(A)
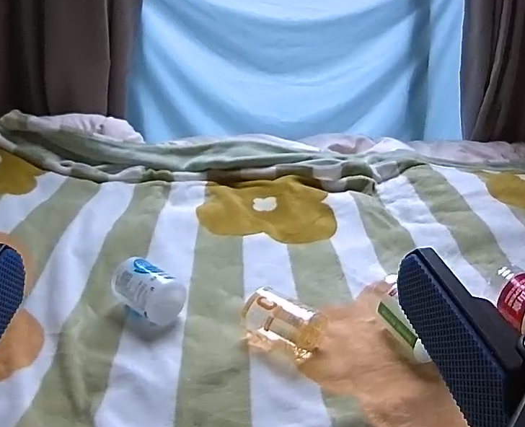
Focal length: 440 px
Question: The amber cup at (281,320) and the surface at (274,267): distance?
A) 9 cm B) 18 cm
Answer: B)

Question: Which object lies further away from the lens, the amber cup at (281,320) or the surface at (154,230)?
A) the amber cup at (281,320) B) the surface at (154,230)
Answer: B)

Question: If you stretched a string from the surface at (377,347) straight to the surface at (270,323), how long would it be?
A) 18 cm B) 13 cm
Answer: B)

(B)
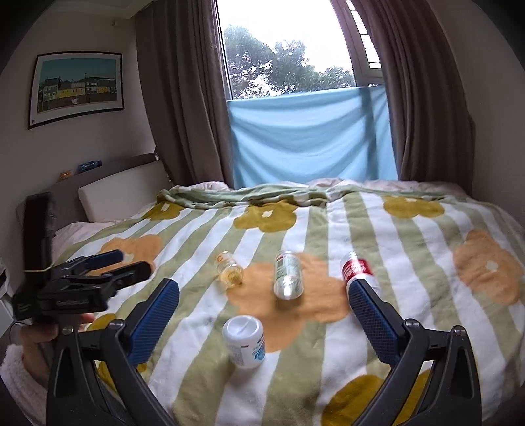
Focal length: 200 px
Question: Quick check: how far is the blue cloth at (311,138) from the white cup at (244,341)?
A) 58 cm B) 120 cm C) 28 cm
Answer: B)

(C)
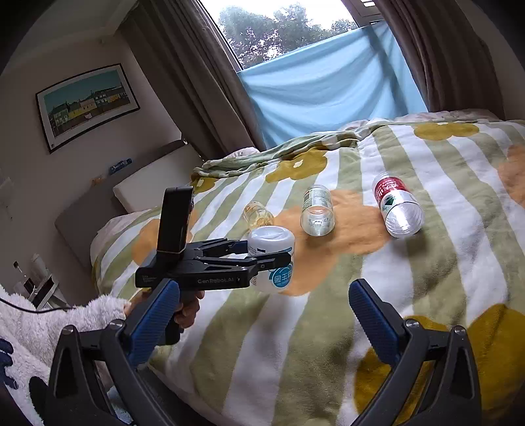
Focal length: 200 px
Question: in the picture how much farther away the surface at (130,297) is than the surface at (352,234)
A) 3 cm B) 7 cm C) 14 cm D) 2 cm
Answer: C)

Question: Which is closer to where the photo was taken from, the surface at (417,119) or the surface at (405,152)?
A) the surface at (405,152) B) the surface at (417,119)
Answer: A)

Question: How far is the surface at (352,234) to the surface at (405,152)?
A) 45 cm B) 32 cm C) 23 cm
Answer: B)

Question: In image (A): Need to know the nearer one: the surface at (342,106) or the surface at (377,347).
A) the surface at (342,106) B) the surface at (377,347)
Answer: B)

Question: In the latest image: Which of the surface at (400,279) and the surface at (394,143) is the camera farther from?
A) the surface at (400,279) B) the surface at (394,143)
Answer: B)

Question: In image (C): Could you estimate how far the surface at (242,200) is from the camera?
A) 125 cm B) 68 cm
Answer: B)

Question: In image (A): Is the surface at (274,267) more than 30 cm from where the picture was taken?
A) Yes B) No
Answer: A)

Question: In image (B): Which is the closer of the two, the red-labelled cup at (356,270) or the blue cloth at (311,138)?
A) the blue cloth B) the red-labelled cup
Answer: B)

